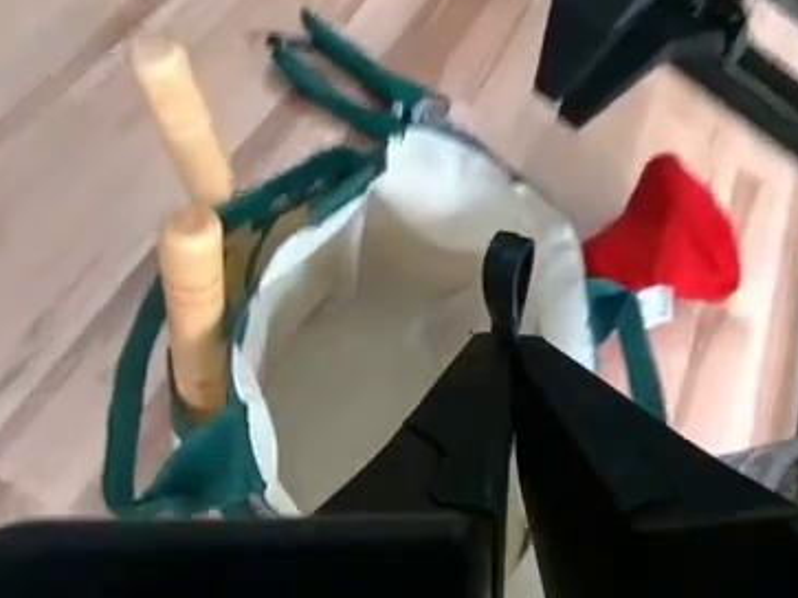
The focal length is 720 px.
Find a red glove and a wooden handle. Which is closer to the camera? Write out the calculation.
Red glove: at (665, 245), depth: about 42.1 cm
Wooden handle: at (161, 64), depth: about 19.1 cm
Comparison: 19.1 < 42.1
Closer to the camera: wooden handle
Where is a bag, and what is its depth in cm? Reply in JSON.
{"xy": [346, 372], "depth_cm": 37.3}
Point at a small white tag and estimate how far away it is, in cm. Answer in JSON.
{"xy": [660, 302], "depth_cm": 39.7}
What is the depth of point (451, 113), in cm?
48.0
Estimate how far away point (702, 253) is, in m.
0.433
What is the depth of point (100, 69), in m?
0.387
